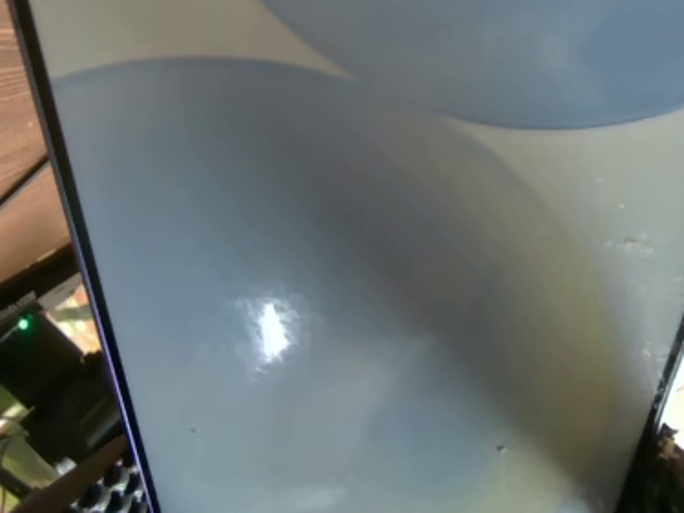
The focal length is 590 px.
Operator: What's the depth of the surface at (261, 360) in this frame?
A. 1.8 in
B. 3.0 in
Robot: B
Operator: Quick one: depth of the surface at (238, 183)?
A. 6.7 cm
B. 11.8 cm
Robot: A
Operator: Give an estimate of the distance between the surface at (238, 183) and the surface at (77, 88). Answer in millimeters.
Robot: 19 mm
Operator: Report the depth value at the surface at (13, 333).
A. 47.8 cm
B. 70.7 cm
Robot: A
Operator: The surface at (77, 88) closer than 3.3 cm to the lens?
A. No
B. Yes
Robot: A
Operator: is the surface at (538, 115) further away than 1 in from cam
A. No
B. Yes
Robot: B
